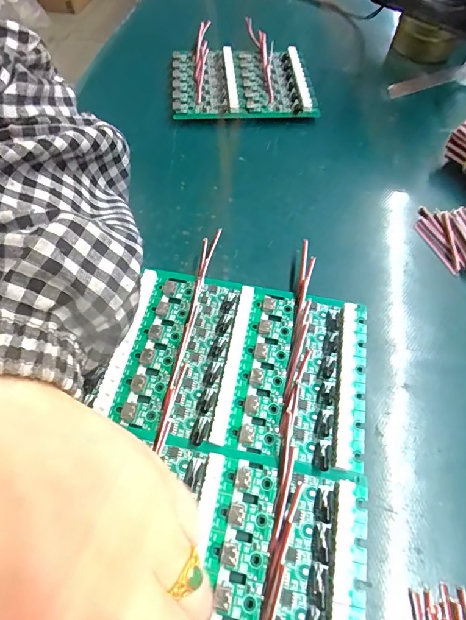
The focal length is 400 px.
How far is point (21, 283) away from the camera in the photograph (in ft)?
0.526

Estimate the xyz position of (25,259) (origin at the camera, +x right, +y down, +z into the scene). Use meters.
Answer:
(-0.082, -0.020, 0.156)

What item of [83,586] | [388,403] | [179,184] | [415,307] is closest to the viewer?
[83,586]

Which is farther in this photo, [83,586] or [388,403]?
[388,403]

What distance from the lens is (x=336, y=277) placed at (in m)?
0.265

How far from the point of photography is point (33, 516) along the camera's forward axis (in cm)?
12.0

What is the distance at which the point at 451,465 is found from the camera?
20.1 cm

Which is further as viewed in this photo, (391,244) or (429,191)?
(429,191)

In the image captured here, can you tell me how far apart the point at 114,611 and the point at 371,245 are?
0.243m

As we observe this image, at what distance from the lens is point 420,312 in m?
0.247

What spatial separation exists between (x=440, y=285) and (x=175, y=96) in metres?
0.268

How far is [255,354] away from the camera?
228 millimetres

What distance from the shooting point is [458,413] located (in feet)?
0.701

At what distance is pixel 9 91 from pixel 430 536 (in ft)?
0.991

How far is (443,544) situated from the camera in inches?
7.24

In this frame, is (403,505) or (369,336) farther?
(369,336)

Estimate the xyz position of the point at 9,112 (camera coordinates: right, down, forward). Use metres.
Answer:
(-0.117, -0.103, 0.206)

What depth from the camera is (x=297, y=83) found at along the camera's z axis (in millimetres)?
351

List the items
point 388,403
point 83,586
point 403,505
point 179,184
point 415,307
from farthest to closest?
point 179,184 → point 415,307 → point 388,403 → point 403,505 → point 83,586

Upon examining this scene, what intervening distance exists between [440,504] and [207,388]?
12.8cm

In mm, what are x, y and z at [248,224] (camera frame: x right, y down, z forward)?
(11, -62, 286)

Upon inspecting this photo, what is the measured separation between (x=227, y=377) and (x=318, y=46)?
0.430 metres
